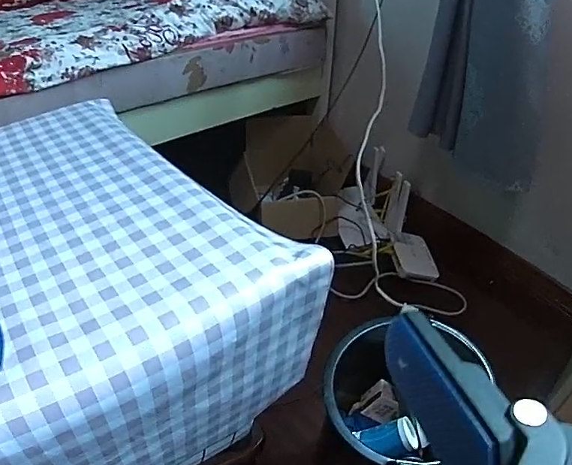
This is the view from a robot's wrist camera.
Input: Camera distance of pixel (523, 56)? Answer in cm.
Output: 69 centimetres
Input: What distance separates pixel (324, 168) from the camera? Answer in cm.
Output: 121 centimetres
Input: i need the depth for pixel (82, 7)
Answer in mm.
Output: 1110 millimetres
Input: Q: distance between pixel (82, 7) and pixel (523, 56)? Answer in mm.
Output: 1144 millimetres
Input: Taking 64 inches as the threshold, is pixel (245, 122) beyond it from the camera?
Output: no
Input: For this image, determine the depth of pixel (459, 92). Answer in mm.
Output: 844 millimetres
